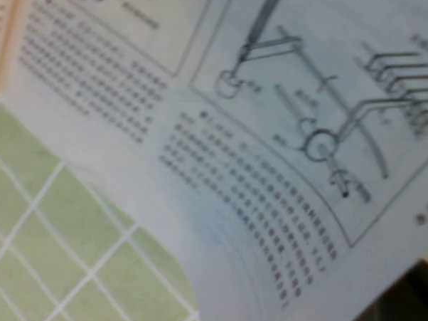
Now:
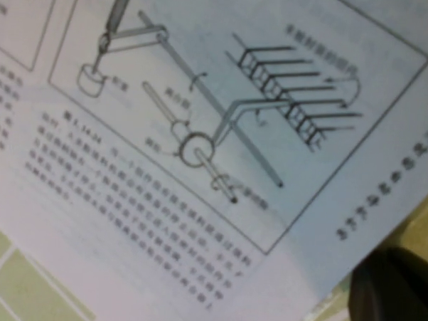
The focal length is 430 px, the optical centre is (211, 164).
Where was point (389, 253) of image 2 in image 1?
on the gripper
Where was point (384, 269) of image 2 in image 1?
on the gripper
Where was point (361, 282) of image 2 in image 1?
on the gripper
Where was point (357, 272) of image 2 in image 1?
on the gripper
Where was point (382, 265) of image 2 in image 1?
on the gripper
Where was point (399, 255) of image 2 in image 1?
on the gripper
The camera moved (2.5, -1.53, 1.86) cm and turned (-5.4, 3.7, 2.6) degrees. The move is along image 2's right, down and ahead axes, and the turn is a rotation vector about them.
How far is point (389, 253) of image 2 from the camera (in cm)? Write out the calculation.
Same point in image 1: it moves with the camera, so can't triangulate
Depth by eye ≈ 11.0 cm
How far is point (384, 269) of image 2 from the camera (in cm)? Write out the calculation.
Same point in image 1: it moves with the camera, so can't triangulate
Depth by eye ≈ 10.1 cm
